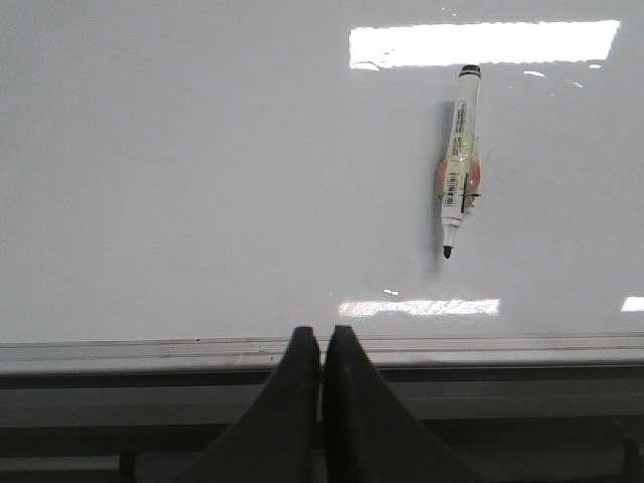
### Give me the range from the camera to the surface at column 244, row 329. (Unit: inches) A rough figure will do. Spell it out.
thirteen inches

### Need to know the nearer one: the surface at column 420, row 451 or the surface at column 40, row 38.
the surface at column 420, row 451

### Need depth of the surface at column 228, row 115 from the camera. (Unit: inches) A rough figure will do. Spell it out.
fourteen inches

